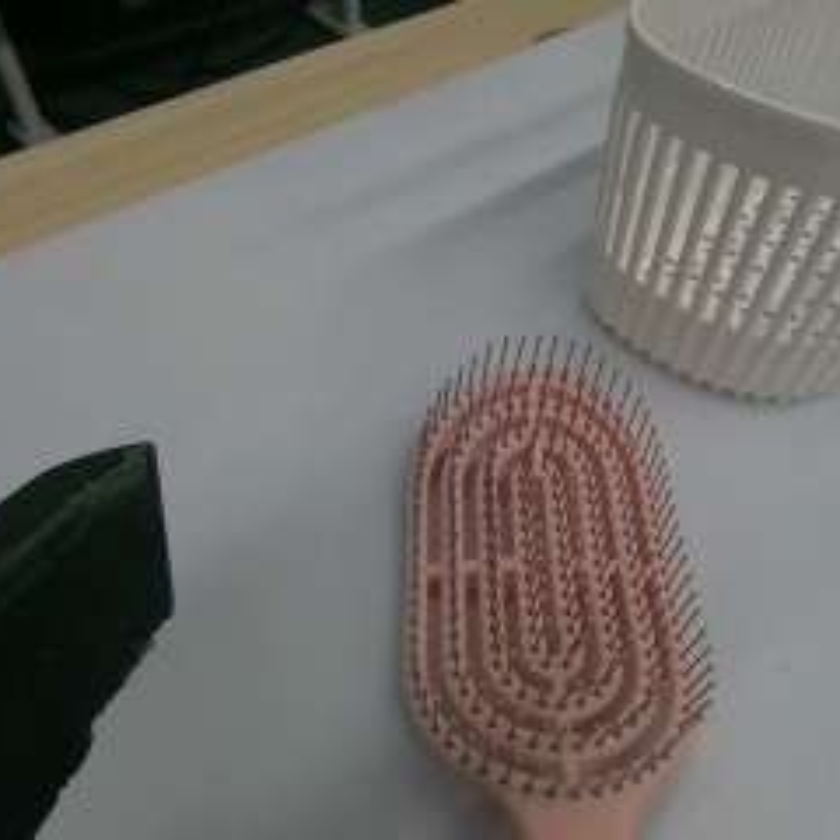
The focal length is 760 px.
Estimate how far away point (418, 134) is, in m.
0.339
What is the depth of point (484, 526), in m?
0.206
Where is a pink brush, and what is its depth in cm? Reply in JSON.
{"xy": [558, 670], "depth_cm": 18.0}
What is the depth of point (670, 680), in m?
0.186
